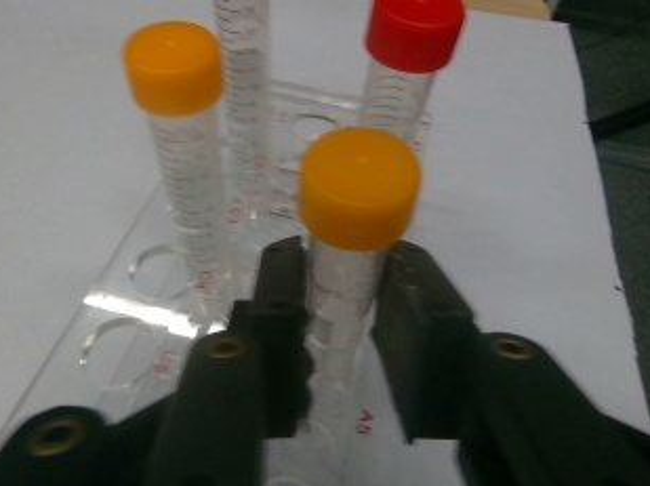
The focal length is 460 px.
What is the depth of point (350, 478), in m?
0.15
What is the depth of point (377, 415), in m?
0.17
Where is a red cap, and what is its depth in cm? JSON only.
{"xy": [415, 26], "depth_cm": 9.5}
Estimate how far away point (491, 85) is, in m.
0.30
